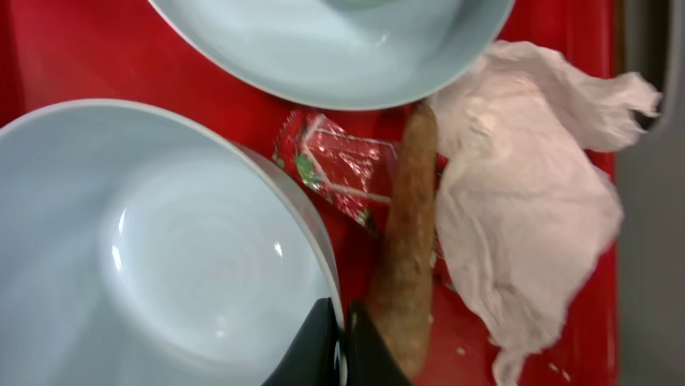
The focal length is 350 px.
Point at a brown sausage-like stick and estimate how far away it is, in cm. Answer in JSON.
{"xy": [400, 293], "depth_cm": 15.0}
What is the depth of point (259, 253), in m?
0.136
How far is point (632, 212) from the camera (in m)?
0.204
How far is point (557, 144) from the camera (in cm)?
16.4
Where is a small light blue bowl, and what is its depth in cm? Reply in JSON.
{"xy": [334, 54], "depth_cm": 16.2}
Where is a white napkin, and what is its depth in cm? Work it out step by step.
Position in the image: (529, 212)
Endpoints: (477, 314), (558, 53)
Span in pixels = sqrt((558 - 477)^2 + (314 - 53)^2) = 273 px
Real span ≈ 12.5 cm
Distance from the camera = focal length * real span / span in pixels = 350 * 12.5 / 273 = 16.0 cm
